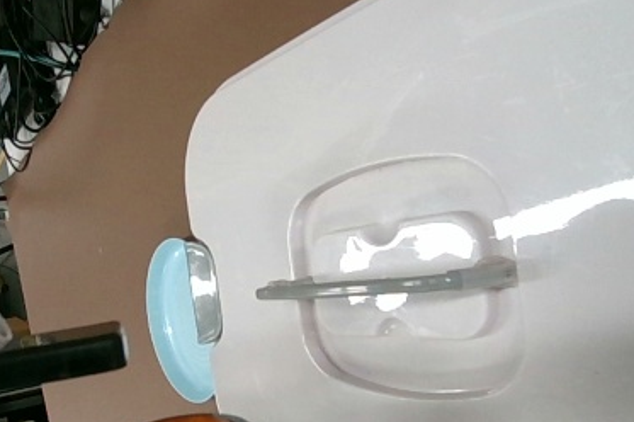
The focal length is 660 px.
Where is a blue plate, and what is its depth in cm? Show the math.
Location: (170, 312)
Edge pixels: (157, 249), (198, 402)
Apparent size = √((198 − 157)² + (402 − 249)²) = 158 px
True size ≈ 17.8 cm
Distance = focal length × true size ÷ apparent size = 660 × 17.8 ÷ 158 = 74.4 cm
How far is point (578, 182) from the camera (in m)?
0.204
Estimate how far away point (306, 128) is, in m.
0.309
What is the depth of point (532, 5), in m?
0.209
